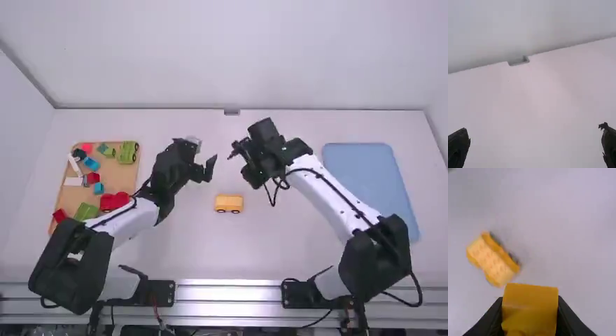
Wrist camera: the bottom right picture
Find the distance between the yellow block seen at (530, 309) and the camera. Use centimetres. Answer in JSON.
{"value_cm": 7.4}
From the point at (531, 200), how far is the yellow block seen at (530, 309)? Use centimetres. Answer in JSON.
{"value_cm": 23.0}
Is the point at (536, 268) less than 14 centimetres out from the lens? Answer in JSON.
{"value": false}
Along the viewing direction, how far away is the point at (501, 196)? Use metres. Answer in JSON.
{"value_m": 0.264}
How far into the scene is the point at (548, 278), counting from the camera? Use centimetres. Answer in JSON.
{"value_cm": 26.5}
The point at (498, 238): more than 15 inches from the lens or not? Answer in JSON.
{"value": false}
